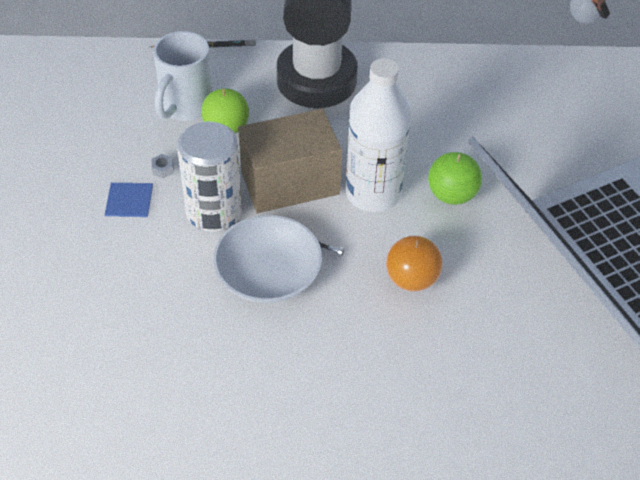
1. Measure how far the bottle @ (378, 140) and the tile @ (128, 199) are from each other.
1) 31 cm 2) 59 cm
1
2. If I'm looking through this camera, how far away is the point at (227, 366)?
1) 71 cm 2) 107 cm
2
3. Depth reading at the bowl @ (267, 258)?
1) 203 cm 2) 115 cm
2
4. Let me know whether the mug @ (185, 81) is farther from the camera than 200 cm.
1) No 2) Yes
1
